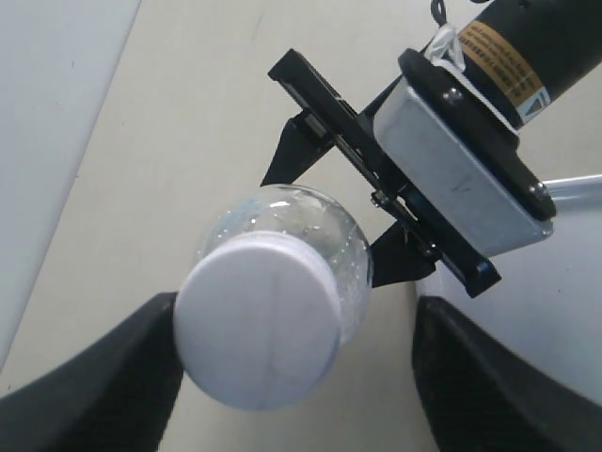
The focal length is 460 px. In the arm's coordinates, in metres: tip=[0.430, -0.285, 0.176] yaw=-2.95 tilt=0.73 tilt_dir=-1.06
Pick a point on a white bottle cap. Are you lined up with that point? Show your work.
White bottle cap: at (258, 313)
Spot straight below the gripper: (305, 329)
Error right in the picture: about -0.005 m
Error up in the picture: about 0.002 m
Picture right, in the arm's axes = (cos(yaw), sin(yaw)) = (cos(-2.95), sin(-2.95)) = (-0.982, -0.190)
Picture up, in the arm's axes = (-sin(yaw), cos(yaw)) = (0.190, -0.982)
Move = error right * picture right + error up * picture up = -0.005 * (-0.982, -0.190) + 0.002 * (0.190, -0.982) = (0.005, -0.001) m
New position = tip + move = (0.430, -0.285) + (0.005, -0.001) = (0.435, -0.286) m
Distance to move = sqrt(0.005^2 + (-0.001)^2) = 0.005 m
Lined up (within 0.02 m)? 0.005 < 0.02, so yes
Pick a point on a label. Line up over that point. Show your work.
Label: at (485, 46)
Spot straight below the gripper: (305, 329)
Error right in the picture: about 0.065 m
Error up in the picture: about 0.127 m
Picture right, in the arm's axes = (cos(yaw), sin(yaw)) = (cos(-2.95), sin(-2.95)) = (-0.982, -0.190)
Picture up, in the arm's axes = (-sin(yaw), cos(yaw)) = (0.190, -0.982)
Move = error right * picture right + error up * picture up = 0.065 * (-0.982, -0.190) + 0.127 * (0.190, -0.982) = (-0.040, -0.137) m
New position = tip + move = (0.430, -0.285) + (-0.040, -0.137) = (0.390, -0.422) m
Distance to move = sqrt((-0.040)^2 + (-0.137)^2) = 0.143 m
Lined up before the move (within 0.02 m)? 0.143 >= 0.02, so no
